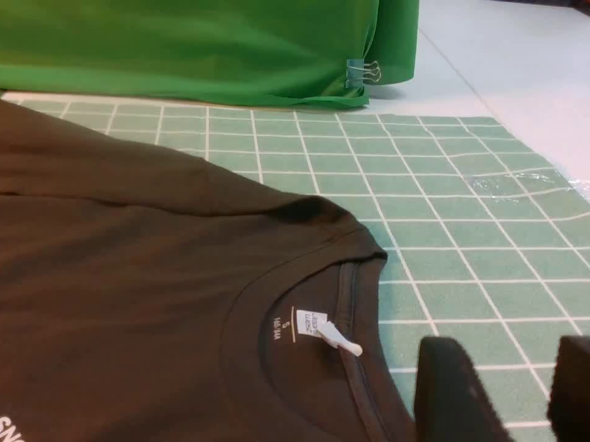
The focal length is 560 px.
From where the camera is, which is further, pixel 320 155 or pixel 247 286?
pixel 320 155

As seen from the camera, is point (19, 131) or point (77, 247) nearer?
point (77, 247)

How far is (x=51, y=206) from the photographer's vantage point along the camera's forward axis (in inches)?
16.77

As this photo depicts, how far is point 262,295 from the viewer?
36.0 cm

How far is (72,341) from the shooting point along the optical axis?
31.6 centimetres

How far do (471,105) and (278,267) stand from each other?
0.480 m

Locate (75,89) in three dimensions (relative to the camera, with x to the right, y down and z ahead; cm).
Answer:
(-24.1, -14.5, 62.7)

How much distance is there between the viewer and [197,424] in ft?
0.914

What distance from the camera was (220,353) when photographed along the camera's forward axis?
316 millimetres

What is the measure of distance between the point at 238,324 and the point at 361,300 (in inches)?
3.30

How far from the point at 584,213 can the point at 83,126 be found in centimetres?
48.8

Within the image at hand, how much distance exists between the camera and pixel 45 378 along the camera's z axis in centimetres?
29.4

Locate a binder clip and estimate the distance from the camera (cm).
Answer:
[362,73], 65.9 cm

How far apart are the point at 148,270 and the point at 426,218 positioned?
237 millimetres

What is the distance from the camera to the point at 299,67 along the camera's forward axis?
642 mm

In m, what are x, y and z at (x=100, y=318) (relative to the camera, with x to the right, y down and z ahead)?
(-0.114, 0.058, 0.331)

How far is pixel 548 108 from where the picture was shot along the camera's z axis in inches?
30.08

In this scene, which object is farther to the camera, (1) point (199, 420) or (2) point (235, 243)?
(2) point (235, 243)
